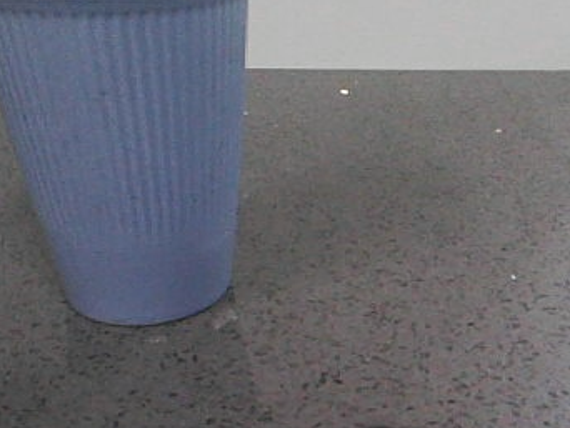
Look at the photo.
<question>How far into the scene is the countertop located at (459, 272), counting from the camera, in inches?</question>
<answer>11.9</answer>
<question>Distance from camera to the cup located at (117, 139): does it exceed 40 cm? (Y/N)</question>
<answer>N</answer>
